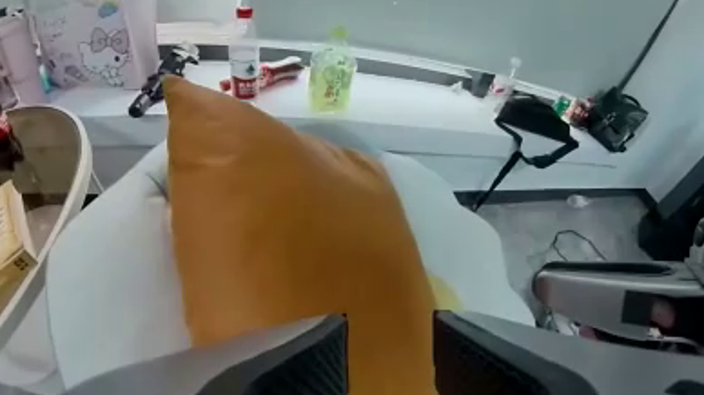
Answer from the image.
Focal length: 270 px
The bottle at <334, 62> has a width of 10.4cm.
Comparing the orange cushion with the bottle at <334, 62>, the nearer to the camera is the orange cushion.
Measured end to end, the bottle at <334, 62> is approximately 18.8cm.
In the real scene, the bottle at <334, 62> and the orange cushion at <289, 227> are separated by 45.9cm, point to point.
